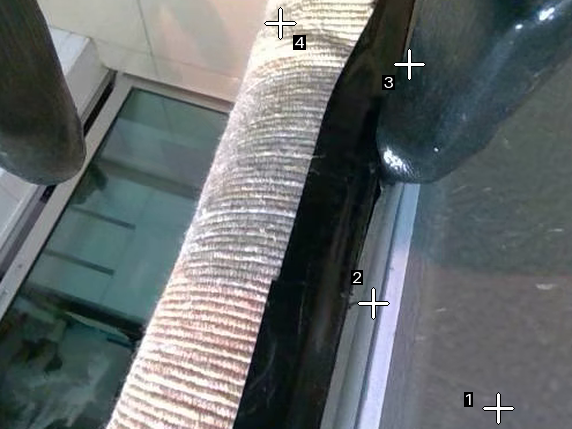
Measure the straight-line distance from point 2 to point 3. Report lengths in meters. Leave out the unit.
0.05
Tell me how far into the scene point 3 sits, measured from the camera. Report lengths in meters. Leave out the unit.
0.09
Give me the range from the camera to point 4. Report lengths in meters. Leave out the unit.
0.11
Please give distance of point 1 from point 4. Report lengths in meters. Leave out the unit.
0.09
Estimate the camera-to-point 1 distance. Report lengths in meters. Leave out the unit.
0.08
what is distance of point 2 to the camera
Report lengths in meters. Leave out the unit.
0.09
